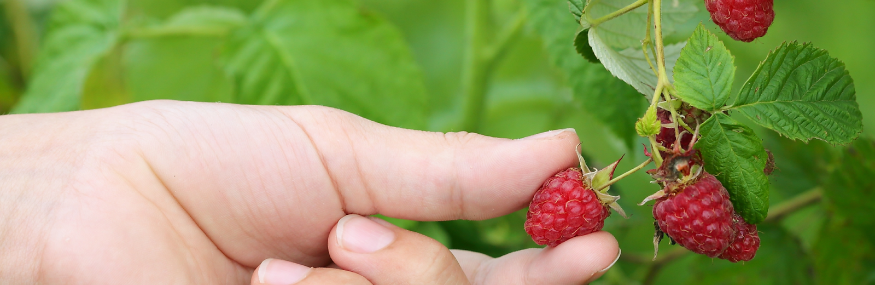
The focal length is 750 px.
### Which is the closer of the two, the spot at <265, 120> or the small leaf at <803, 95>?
The small leaf at <803, 95>.

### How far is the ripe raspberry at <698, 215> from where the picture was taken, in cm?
Approx. 16.2 centimeters.

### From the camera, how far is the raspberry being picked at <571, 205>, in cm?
Approx. 18.4 centimeters.

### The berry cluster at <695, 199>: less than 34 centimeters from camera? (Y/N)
Y.

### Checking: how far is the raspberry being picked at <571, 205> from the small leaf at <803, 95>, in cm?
Approx. 5.8 centimeters.

